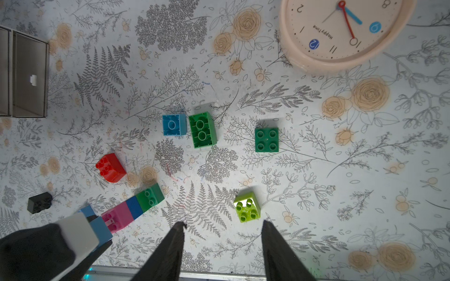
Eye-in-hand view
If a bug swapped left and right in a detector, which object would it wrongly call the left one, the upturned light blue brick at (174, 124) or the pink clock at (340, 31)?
the pink clock
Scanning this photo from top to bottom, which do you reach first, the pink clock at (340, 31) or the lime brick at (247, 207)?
the pink clock
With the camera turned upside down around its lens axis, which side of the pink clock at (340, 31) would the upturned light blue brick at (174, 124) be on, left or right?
right
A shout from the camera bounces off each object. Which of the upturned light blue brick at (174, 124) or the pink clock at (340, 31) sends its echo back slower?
the upturned light blue brick
